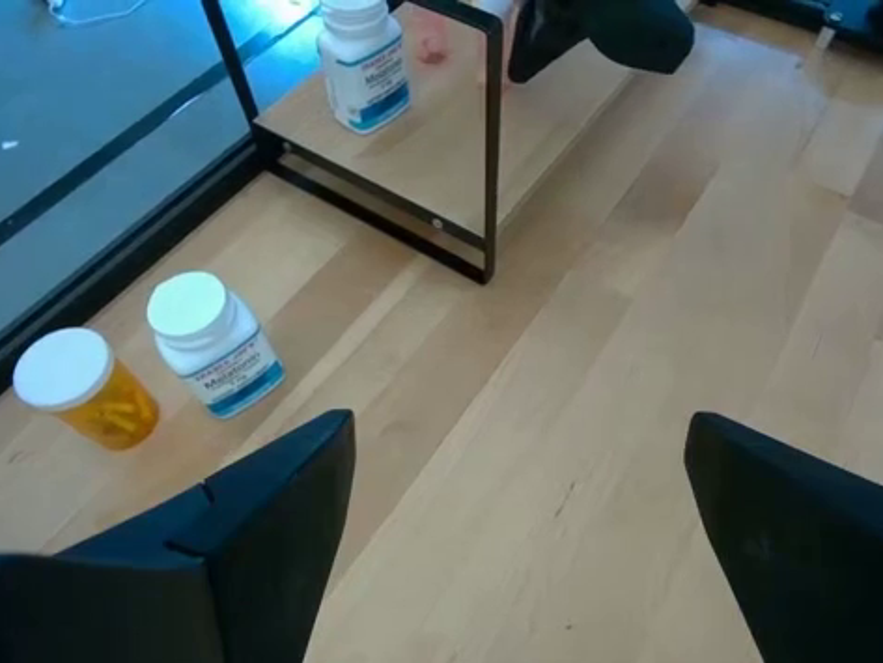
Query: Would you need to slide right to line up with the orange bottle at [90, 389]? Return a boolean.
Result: false
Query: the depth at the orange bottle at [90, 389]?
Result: around 11.6 inches
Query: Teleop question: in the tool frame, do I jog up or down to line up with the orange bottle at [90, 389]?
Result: down
